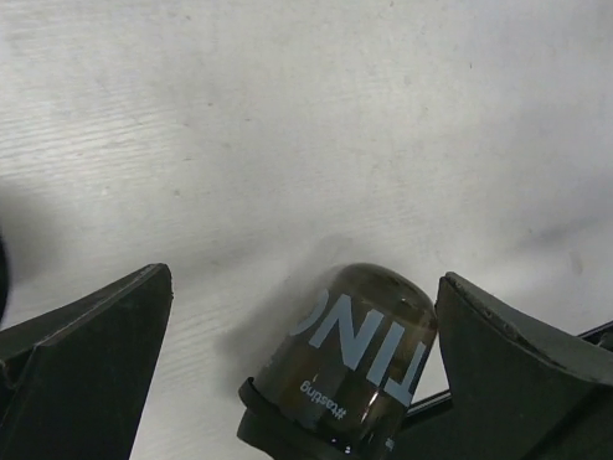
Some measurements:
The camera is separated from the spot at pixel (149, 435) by 27.8 centimetres.
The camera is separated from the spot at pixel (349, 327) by 23.9 centimetres.
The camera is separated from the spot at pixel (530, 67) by 35.8 centimetres.
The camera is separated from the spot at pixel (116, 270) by 26.8 centimetres.
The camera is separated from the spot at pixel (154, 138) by 27.2 centimetres.
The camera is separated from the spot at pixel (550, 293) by 37.4 centimetres.
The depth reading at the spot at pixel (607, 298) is 39.5 centimetres.
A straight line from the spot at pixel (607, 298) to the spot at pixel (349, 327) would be 27.6 centimetres long.
